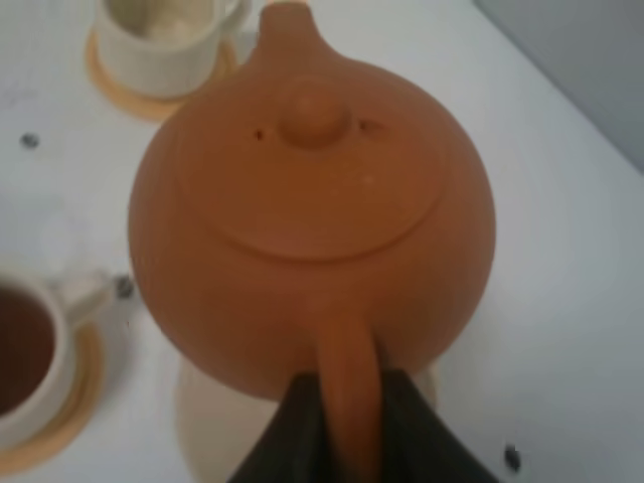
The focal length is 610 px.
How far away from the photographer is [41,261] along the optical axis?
0.826 ft

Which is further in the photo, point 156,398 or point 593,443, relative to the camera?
point 593,443

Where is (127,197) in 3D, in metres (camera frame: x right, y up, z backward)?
(-0.087, 0.020, -0.273)

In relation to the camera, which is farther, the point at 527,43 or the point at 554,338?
the point at 527,43

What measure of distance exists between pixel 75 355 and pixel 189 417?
0.049 meters

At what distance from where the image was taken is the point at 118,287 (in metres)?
0.256

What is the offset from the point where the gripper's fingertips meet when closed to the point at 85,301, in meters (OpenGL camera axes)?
(-0.086, 0.009, -0.096)

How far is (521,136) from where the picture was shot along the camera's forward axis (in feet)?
1.160

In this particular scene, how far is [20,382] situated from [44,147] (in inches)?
4.28

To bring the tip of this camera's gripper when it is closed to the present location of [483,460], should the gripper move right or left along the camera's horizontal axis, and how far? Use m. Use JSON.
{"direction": "right", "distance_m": 0.066}

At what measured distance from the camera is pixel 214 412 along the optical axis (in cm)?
24.4

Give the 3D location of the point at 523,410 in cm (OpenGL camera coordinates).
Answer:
(9.1, -7.7, -28.4)

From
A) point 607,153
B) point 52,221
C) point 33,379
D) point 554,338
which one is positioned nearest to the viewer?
point 33,379

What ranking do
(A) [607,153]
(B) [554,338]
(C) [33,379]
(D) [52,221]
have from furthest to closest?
(A) [607,153]
(B) [554,338]
(D) [52,221]
(C) [33,379]

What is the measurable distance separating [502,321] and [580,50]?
0.712ft

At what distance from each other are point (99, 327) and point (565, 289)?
22.5 cm

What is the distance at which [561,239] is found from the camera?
0.331 m

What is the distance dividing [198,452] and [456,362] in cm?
12.1

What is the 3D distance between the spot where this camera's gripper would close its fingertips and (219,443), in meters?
0.136

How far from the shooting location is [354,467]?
0.095 meters

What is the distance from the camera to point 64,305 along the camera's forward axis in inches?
8.11

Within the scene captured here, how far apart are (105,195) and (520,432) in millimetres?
213

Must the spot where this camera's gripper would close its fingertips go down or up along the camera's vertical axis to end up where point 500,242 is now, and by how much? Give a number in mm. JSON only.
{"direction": "up", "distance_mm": 30}

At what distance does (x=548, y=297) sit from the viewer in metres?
0.313

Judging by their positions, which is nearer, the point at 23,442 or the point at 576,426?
the point at 23,442

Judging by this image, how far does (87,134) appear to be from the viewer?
28.0 cm

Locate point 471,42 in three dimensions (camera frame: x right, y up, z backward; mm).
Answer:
(89, 121, -374)
